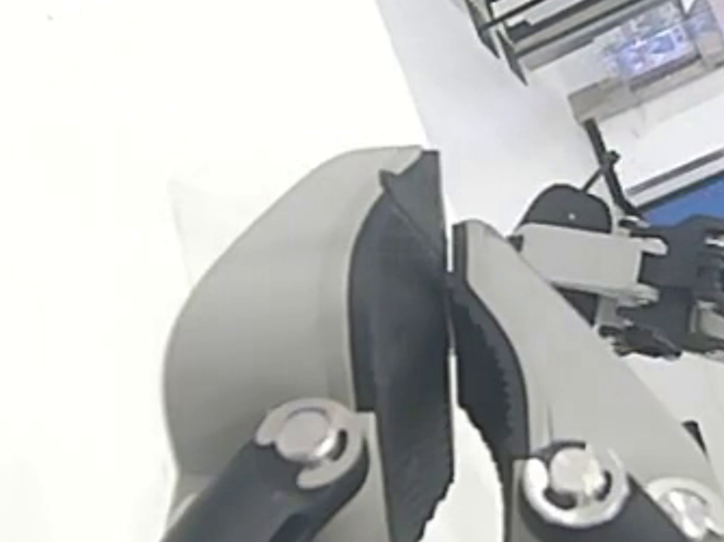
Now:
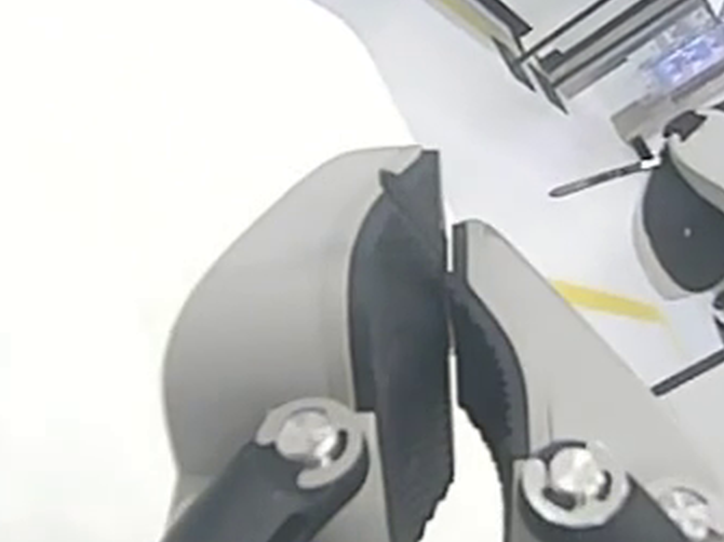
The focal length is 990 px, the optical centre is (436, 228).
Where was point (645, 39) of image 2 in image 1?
[612, 24]
